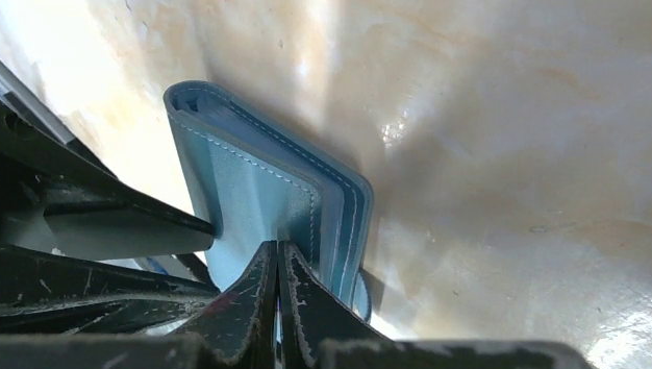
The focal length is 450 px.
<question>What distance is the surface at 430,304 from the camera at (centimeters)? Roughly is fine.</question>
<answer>Its depth is about 14 centimeters.</answer>
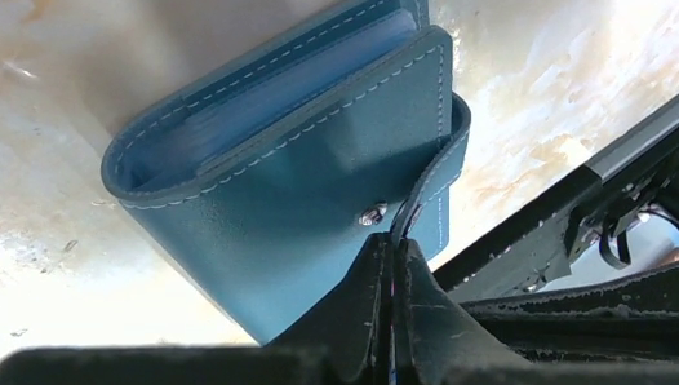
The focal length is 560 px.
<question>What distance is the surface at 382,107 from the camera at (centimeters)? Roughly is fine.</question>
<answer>Its depth is about 11 centimeters.</answer>
